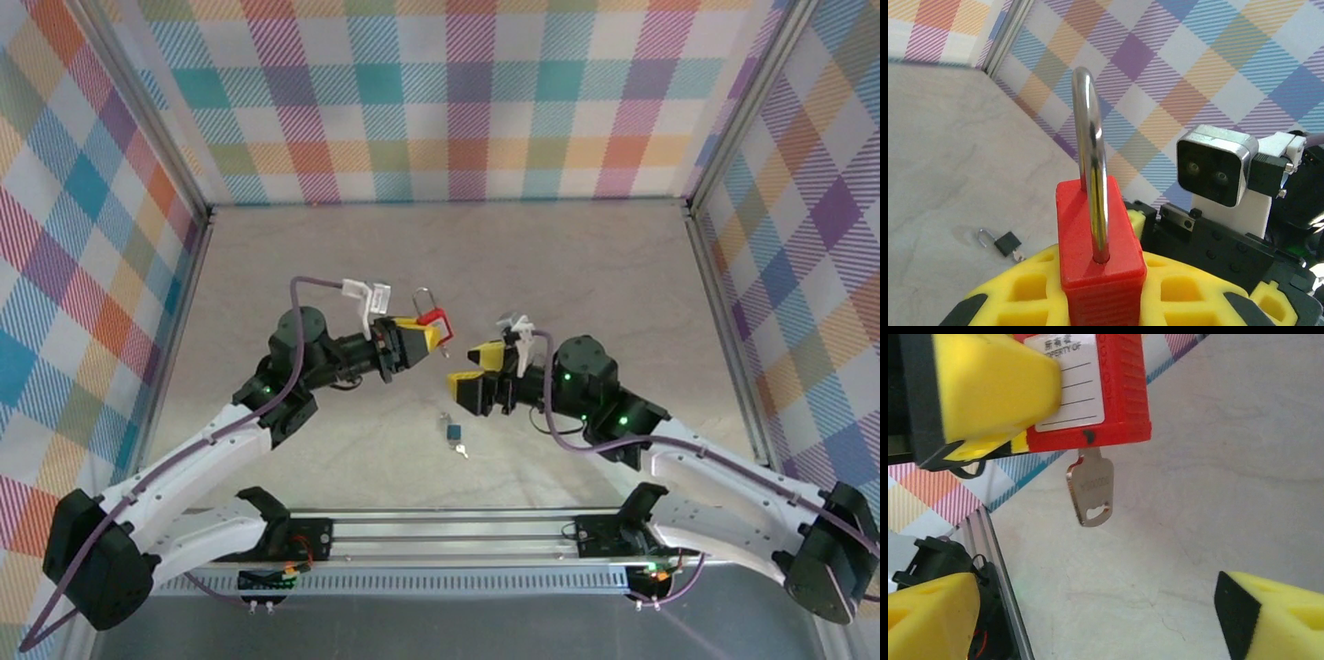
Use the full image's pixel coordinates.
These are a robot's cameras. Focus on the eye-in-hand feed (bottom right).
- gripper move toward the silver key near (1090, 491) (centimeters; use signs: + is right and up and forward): -0.2, 2.1, 2.3
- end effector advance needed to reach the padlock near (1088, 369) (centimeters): 2.4
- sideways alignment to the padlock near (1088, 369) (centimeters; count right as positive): -0.3
